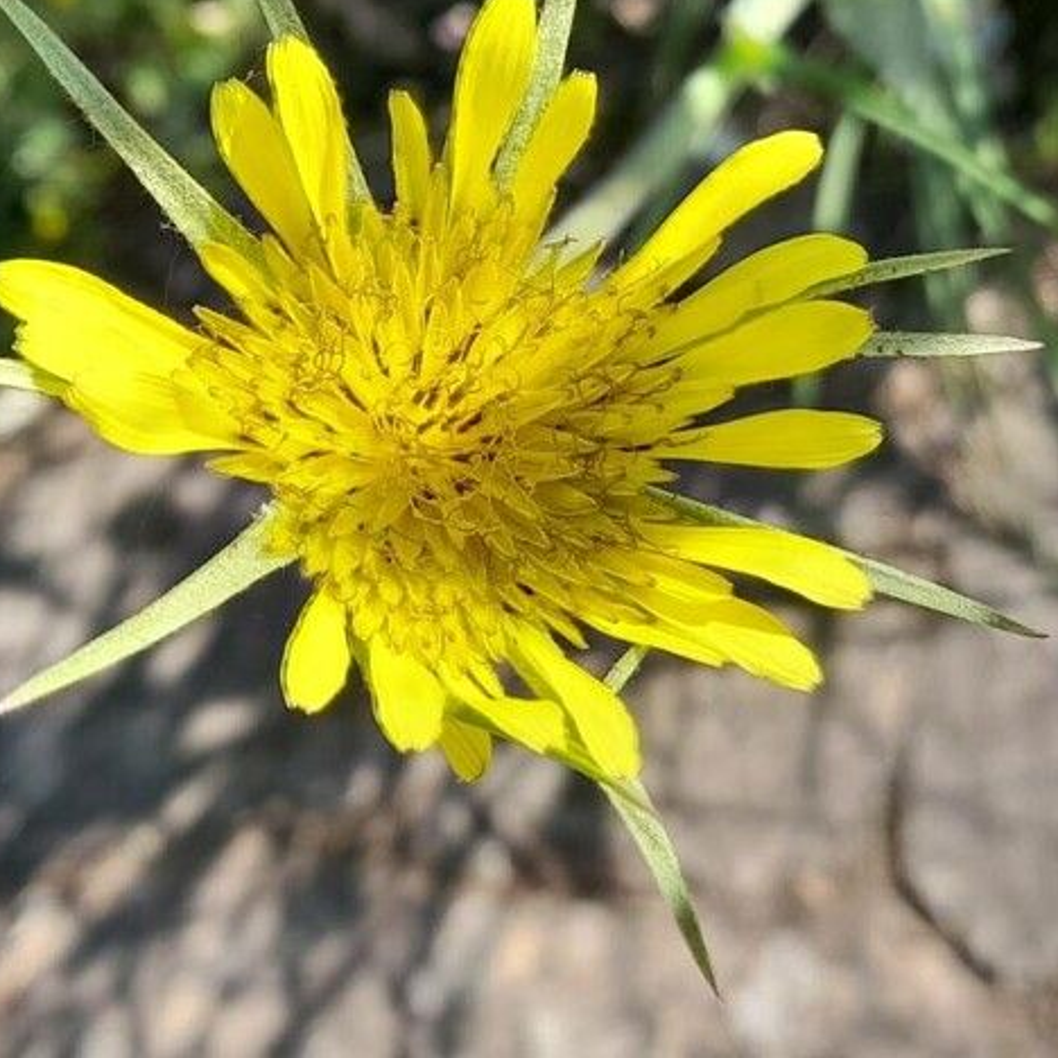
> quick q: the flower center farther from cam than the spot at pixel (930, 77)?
No
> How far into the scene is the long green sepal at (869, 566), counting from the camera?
13.1 centimeters
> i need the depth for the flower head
14.5 centimeters
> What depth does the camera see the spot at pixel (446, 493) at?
14.3 centimeters
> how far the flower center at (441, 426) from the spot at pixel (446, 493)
0.4 centimeters
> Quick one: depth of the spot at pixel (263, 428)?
14.0 centimeters
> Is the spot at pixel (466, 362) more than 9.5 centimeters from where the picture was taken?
Yes
